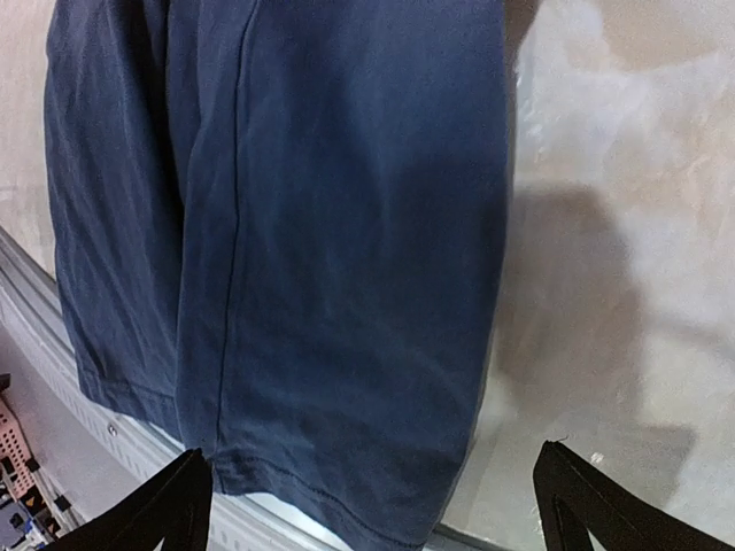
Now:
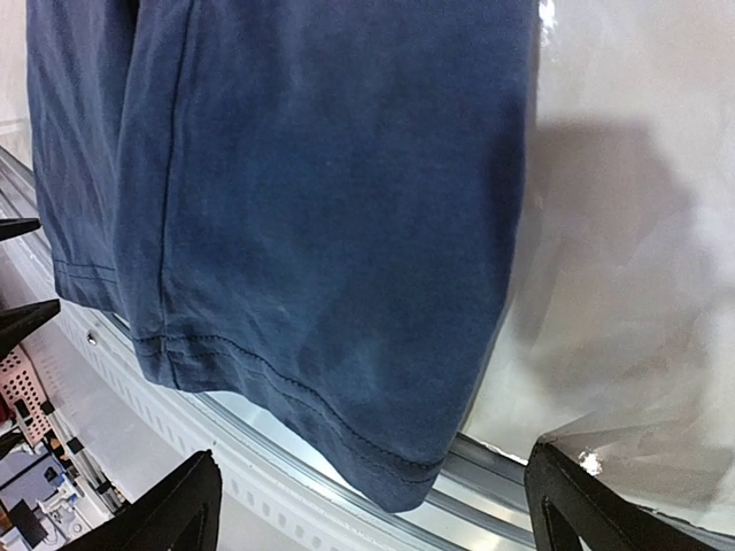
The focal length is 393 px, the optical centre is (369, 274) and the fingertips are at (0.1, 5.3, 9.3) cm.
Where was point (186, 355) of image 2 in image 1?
[232, 471]
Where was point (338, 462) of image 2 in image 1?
[352, 542]
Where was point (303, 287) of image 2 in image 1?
[331, 438]
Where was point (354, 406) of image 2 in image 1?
[366, 511]
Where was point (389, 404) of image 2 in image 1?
[391, 510]
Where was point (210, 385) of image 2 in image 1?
[249, 489]
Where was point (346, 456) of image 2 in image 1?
[359, 539]
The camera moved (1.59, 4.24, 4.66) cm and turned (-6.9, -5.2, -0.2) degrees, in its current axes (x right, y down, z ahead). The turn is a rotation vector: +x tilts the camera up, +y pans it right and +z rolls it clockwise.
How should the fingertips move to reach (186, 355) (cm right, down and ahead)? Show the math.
Same point in image 1: (232, 471)
Lens distortion: significant, but it mostly cancels in the depth
With the camera's turn undone = (232, 471) rotated by (6.9, 5.2, 0.2) degrees = (276, 410)
Shift in x = 276 - 186 = 90 px
Pixels from centre = 276 - 369 = -93 px
Depth = (focal length · move right - pixels from centre · move ahead) / shift = (393 · 1.59 - (-93) · 4.66) / 90 = (624.87 - (-433.38)) / 90 = 1058.25 / 90 = 11.8 cm
Right of the camera ≈ -6.0 cm
Down from the camera ≈ 2.7 cm
From the fingertips = (right, down, depth) - fingertips = (-6.0, 2.7, 11.8) - (0.1, 5.3, 9.3) = (-6.1, -2.6, 2.5) cm
Between the fingers? no
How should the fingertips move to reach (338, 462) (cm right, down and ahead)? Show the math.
Same point in image 1: (352, 542)
Lens distortion: significant, but it mostly cancels in the depth
With the camera's turn undone = (352, 542) rotated by (6.9, 5.2, 0.2) degrees = (387, 478)
Shift in x = 387 - 338 = 49 px
Pixels from centre = 387 - 369 = 18 px
Depth = (focal length · move right - pixels from centre · move ahead) / shift = (393 · 1.59 - 18 · 4.66) / 49 = (624.87 - 83.88) / 49 = 540.99 / 49 = 11.0 cm
Right of the camera ≈ -1.0 cm
Down from the camera ≈ 5.7 cm
From the fingertips = (right, down, depth) - fingertips = (-1.0, 5.7, 11.0) - (0.1, 5.3, 9.3) = (-1.1, 0.4, 1.7) cm
Between the fingers? maybe
